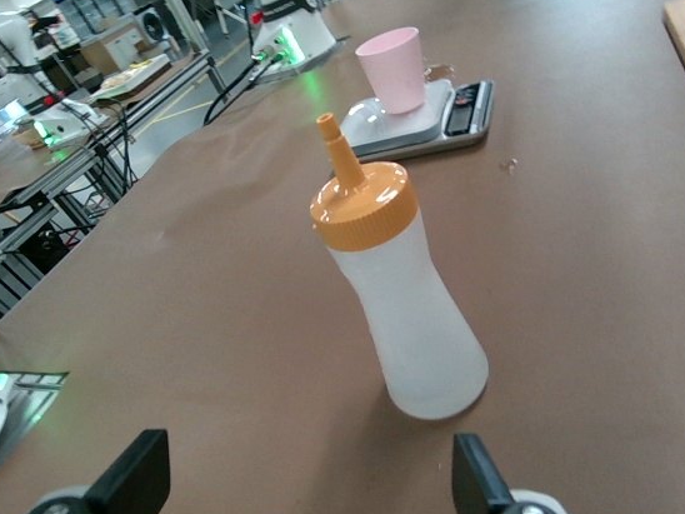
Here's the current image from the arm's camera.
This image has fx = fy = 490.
Please tell me whether pixel (x=283, y=56) or pixel (x=458, y=155) is farther from the camera.
Pixel (x=283, y=56)
Is distance camera to pixel (x=346, y=8) smaller than 800 millimetres?
No
depth from camera for pixel (x=143, y=95)
A rough figure will do.
1795 millimetres
Give me the depth of pixel (x=469, y=136). A rough figure will do.
541 millimetres
Depth estimate for pixel (x=106, y=384), please. A rough figure will do.
475 millimetres
distance camera pixel (x=46, y=457)
A rough figure will do.
425 millimetres
How far do you reckon pixel (x=469, y=136) is from pixel (x=143, y=95)? A rough figure will do.
1599 millimetres
